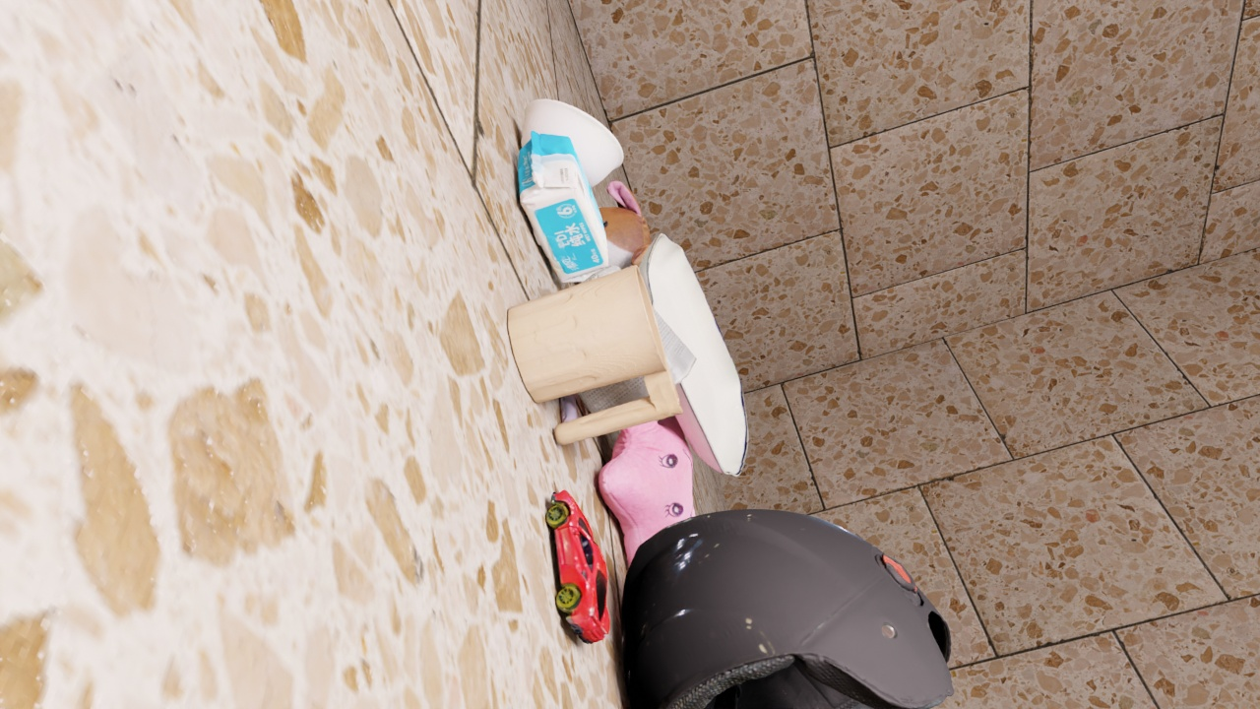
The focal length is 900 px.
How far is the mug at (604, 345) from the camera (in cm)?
69.9
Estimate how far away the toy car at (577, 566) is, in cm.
61.5
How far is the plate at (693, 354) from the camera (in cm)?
92.5
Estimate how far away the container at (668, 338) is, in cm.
78.1
